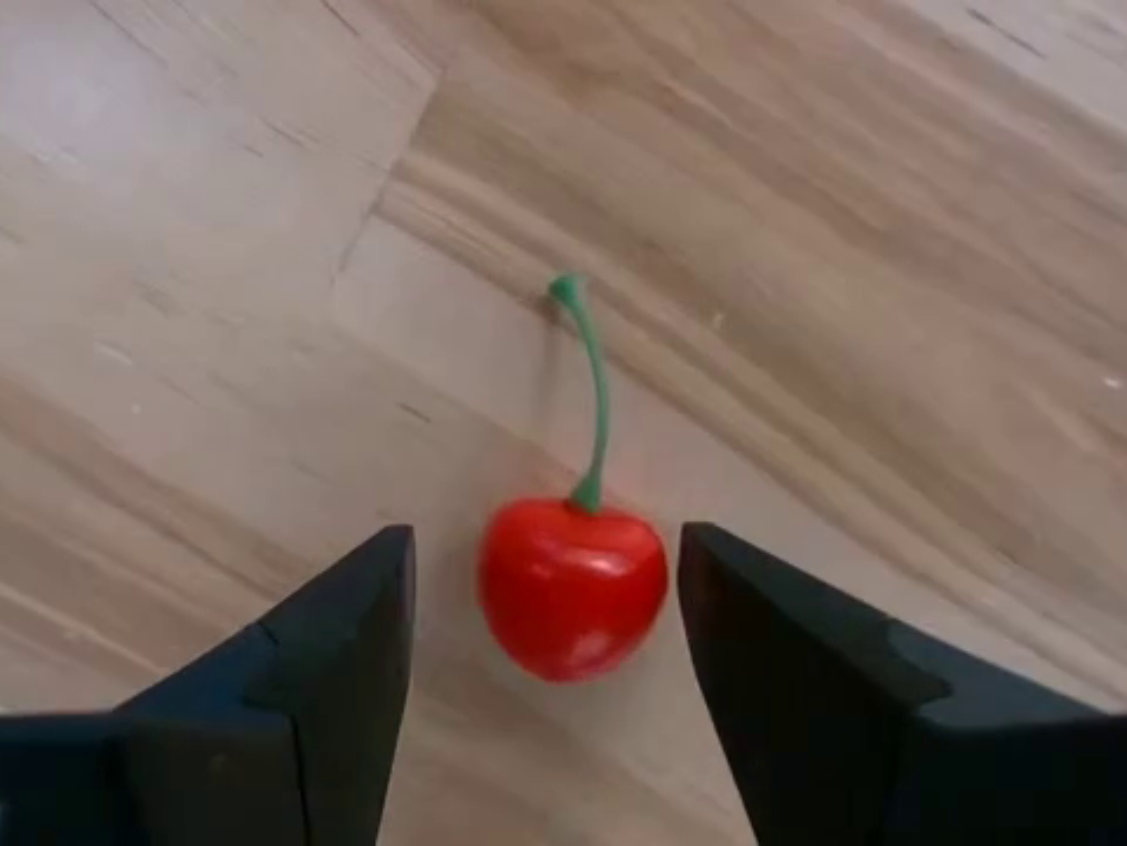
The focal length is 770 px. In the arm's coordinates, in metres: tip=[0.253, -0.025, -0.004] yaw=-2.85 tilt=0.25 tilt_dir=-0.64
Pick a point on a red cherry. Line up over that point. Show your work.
Red cherry: pixel (574, 583)
Going straight down, the gripper lands at: (557, 557)
Error right in the picture: about 0.002 m
Error up in the picture: about -0.003 m
Picture right, in the arm's axes = (cos(yaw), sin(yaw)) = (cos(-2.85), sin(-2.85)) = (-0.958, -0.287)
Picture up, in the arm's axes = (-sin(yaw), cos(yaw)) = (0.287, -0.958)
Move = error right * picture right + error up * picture up = 0.002 * (-0.958, -0.287) + (-0.003) * (0.287, -0.958) = (-0.003, 0.002) m
Goal = tip + move = (0.253, -0.025) + (-0.003, 0.002) = (0.250, -0.023) m
Length of the move = sqrt((-0.003)^2 + 0.002^2) = 0.004 m
Already lined up (within 0.02 m)? 0.004 < 0.02, so yes
